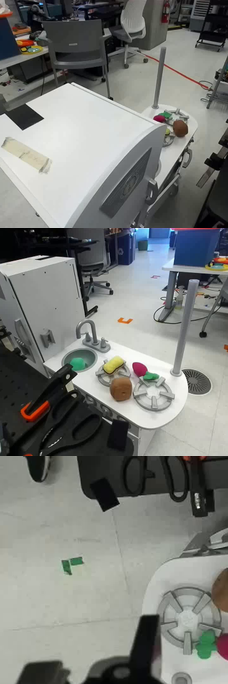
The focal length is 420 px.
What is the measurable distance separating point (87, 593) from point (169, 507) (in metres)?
0.393

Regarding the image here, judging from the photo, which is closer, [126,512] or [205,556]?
[205,556]

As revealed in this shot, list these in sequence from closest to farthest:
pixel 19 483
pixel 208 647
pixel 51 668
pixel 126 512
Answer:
pixel 51 668, pixel 208 647, pixel 126 512, pixel 19 483

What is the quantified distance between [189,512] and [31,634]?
0.688 meters

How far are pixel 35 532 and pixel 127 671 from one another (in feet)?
4.411

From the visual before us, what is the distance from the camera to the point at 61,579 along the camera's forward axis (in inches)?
56.64

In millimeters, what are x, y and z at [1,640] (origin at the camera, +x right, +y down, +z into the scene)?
(-377, 247, 1563)

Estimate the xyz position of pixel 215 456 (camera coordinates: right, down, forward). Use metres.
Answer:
(0.160, -0.182, 0.665)

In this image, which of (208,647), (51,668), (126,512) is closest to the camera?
(51,668)

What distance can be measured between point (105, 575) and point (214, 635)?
2.060ft

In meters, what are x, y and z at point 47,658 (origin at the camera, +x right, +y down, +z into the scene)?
(-0.223, 0.305, 1.525)

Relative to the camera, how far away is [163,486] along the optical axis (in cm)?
71.7

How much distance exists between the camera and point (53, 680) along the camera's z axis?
111 millimetres

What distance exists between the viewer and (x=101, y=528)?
1.354 m

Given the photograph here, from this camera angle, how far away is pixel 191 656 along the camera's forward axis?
0.864m

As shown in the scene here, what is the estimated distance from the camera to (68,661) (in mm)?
1503

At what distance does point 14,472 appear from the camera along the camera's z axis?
1.405 m

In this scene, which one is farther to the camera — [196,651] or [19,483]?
[19,483]

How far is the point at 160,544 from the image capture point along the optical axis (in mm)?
1308

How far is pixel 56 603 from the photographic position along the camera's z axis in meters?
1.465

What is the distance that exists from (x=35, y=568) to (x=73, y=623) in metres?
0.215

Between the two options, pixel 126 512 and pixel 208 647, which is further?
pixel 126 512

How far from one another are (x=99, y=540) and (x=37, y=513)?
212 mm
